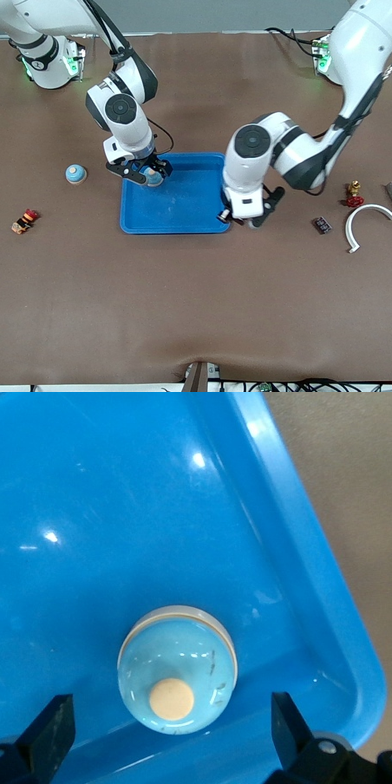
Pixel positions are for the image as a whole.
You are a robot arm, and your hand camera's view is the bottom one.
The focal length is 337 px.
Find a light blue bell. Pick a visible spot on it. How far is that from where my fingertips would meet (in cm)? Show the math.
Where the fingertips would meet: at (172, 699), depth: about 16.4 cm
Light blue bell: at (176, 669), depth: about 15.2 cm
Forward = object depth - fingertip depth = 15.2 - 16.4 = -1.2 cm
Right of the fingertips: about 0.3 cm
Down from the fingertips: about -1.8 cm
Distance = sqrt(forward^2 + right^2 + down^2) = sqrt((-1.2)^2 + 0.3^2 + (-1.8)^2) = 2.2 cm
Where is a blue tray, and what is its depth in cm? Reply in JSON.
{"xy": [88, 523], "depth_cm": 18.0}
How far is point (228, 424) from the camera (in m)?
0.149
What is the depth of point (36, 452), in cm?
17.4
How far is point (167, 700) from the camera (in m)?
0.149
